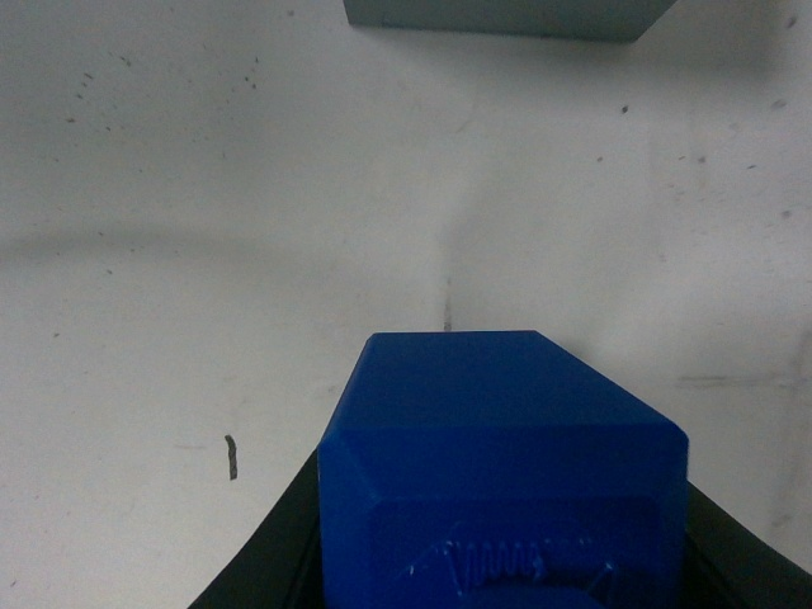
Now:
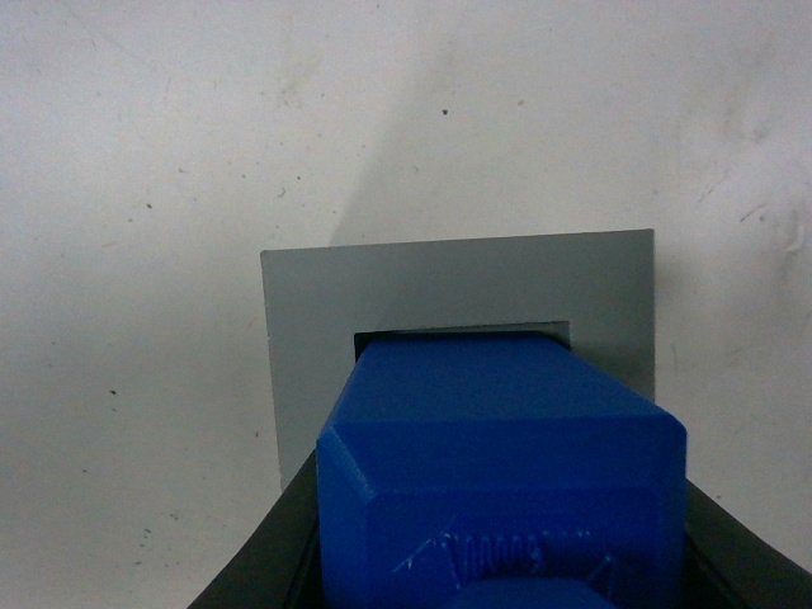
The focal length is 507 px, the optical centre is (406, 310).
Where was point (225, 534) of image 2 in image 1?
[181, 91]
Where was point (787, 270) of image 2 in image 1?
out of view
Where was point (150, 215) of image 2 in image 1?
out of view
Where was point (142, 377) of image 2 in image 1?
out of view
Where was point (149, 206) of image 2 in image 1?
out of view
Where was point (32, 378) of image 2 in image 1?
out of view
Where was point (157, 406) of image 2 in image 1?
out of view
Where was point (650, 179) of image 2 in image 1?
out of view
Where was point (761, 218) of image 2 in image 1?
out of view
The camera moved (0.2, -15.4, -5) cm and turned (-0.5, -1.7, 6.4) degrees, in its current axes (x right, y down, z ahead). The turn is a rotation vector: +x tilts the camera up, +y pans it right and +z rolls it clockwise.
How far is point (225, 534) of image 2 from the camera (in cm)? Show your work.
Match in image 1: (181, 91)
Lens distortion: small
Without the rotation = (181, 91) rotated by (0.5, 1.7, -6.4) degrees = (175, 114)
Parallax in y = 114 - 534 = -420 px
Pixels from centre = 114 - 310 = -196 px
Depth = (focal length × move down - pixels from centre × move ahead) / parallax = (507 × (-15.4) - (-196) × (-5)) / (-420) = (-7807.8 - 980) / (-420) = -8787.8 / (-420) = 20.9 cm
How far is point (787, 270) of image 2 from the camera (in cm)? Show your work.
Match in image 1: out of view, so can't triangulate
Depth by eye ≈ 19.7 cm
